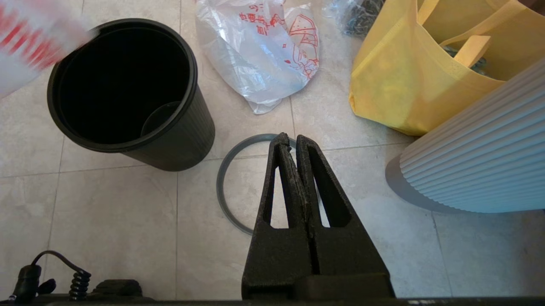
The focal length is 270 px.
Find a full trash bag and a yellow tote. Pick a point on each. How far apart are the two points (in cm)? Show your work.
Full trash bag: pixel (264, 55), depth ~ 60.9 cm
Yellow tote: pixel (409, 81), depth ~ 52.3 cm
Difference across the image ~ 29.7 cm
Depth difference = 60.9 - 52.3 = 8.6 cm
Distance = sqrt(difference across the image**2 + depth difference**2) = sqrt(29.7**2 + 8.6**2) = 30.9 cm
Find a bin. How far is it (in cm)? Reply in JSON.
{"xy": [127, 92], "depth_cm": 59.6}
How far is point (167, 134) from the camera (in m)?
0.441
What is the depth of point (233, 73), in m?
0.629
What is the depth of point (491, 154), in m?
0.353
